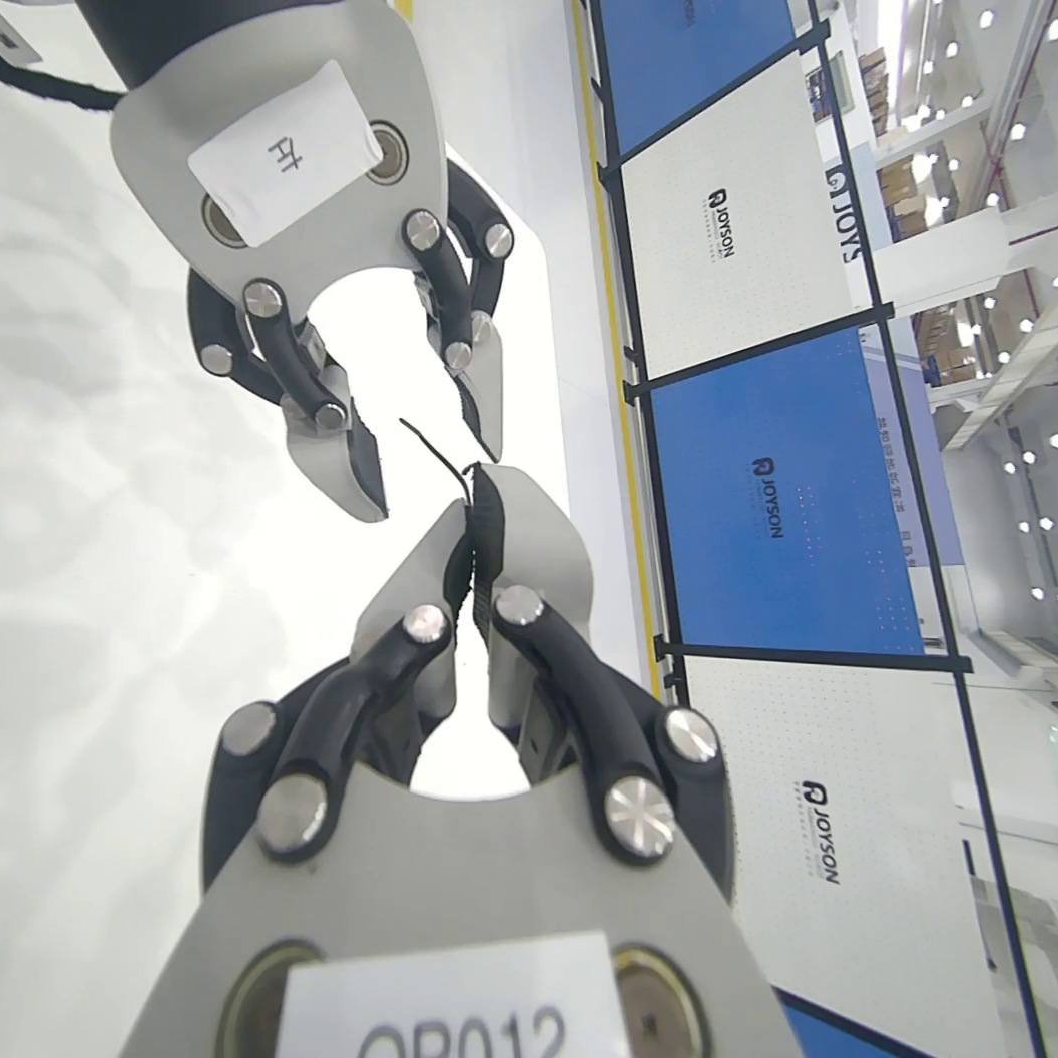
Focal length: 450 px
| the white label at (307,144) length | 3.9 centimeters. |
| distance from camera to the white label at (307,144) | 10.0 centimeters. |
